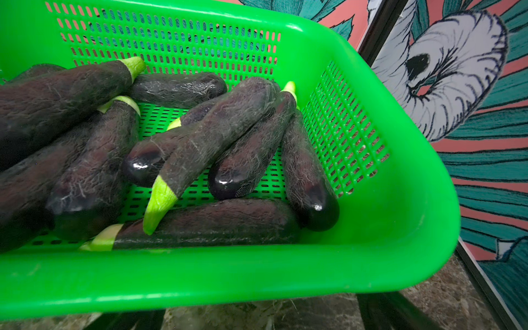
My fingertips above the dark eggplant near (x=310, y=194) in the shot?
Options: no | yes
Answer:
no
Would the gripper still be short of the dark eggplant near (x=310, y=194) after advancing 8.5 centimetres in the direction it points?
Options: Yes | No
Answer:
No
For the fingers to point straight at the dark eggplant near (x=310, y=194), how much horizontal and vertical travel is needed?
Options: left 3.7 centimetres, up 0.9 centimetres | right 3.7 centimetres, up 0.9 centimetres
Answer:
right 3.7 centimetres, up 0.9 centimetres
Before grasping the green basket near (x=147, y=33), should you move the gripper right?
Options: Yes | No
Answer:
No
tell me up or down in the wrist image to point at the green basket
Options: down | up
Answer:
up
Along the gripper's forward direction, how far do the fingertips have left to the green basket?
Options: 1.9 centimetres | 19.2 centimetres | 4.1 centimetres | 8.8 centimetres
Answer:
19.2 centimetres
